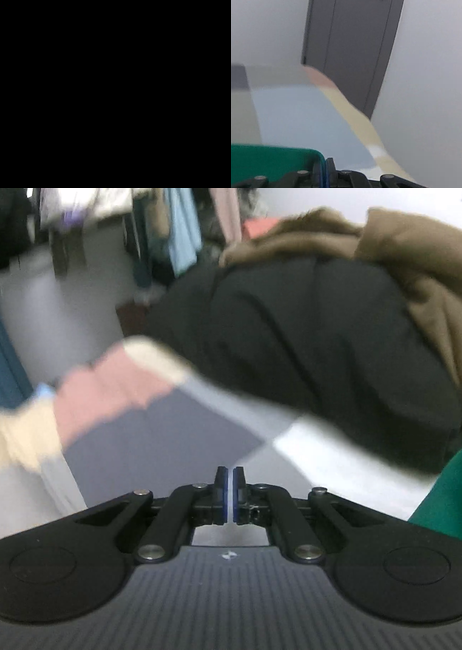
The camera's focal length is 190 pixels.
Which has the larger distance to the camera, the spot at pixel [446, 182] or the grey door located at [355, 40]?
the grey door located at [355, 40]
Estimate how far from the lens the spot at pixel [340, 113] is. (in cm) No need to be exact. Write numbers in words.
forty-one centimetres
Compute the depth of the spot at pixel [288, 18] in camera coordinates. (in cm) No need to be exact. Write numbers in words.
one hundred forty-nine centimetres
